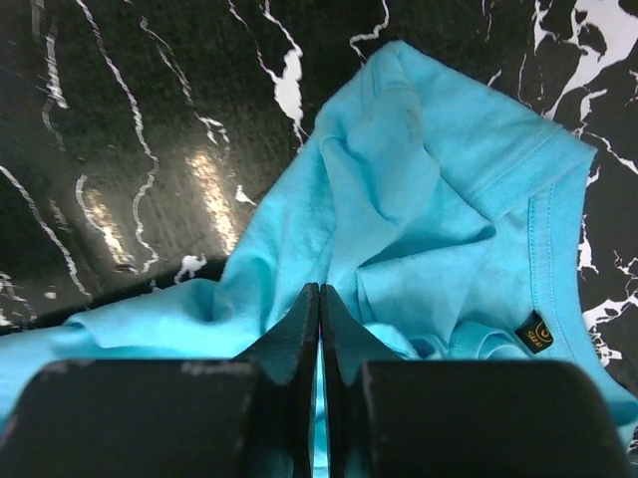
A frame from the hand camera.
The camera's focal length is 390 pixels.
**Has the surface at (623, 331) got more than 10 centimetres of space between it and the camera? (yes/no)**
yes

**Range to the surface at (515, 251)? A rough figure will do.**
19 centimetres

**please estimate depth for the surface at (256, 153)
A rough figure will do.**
18 centimetres

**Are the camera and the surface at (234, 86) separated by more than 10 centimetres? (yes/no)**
yes

